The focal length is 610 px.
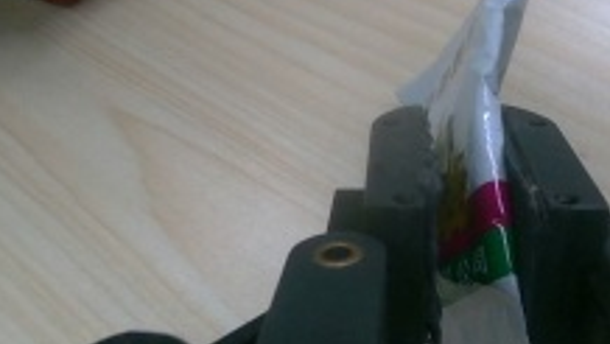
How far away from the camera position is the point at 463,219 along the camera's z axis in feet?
0.276

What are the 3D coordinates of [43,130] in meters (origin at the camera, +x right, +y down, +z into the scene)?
(-0.069, -0.012, 0.176)

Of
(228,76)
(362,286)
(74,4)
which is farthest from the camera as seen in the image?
(74,4)

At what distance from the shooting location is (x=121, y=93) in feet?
0.592

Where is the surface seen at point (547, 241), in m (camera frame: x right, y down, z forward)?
(0.029, 0.009, 0.071)

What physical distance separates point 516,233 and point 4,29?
0.583 feet

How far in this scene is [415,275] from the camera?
7.5cm

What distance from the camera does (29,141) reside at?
175mm

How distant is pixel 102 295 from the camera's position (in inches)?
5.88

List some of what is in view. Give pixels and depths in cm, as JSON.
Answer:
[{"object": "sachet", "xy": [479, 127], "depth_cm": 8.4}]

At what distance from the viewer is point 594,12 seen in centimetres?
18.0

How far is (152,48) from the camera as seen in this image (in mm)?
189

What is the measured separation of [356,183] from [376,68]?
3.9cm

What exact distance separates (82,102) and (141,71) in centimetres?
1.8

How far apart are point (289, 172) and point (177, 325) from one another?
1.76 inches

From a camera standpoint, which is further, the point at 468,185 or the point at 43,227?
the point at 43,227

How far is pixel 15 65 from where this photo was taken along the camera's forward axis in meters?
0.190

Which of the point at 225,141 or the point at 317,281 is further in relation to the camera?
the point at 225,141
